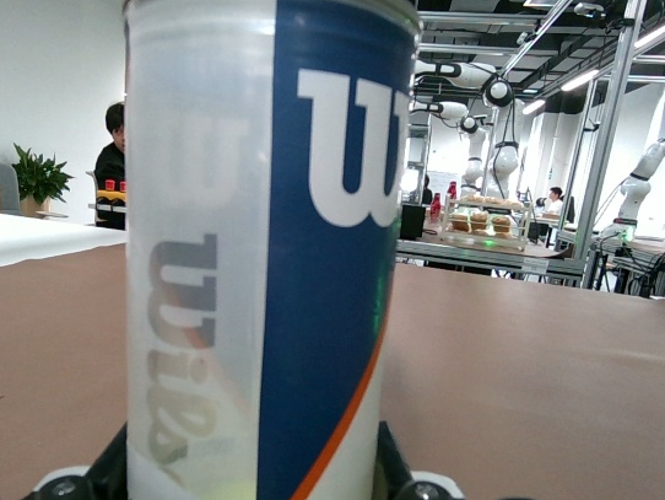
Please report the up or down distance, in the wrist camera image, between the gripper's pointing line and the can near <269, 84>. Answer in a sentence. Move 10.2 centimeters up.
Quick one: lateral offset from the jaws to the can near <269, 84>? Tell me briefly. Close to 0.7 centimeters to the right.
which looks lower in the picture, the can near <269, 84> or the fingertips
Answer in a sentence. The fingertips are lower in the picture.
